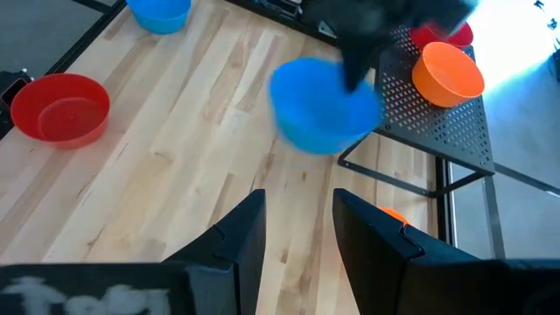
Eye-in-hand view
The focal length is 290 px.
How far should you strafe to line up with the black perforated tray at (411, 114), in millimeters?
right 204
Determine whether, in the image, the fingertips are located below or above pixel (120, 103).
below
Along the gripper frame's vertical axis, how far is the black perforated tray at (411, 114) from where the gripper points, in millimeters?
down 43
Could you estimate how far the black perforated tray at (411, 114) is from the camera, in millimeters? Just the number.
459
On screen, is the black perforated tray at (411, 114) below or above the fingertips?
above
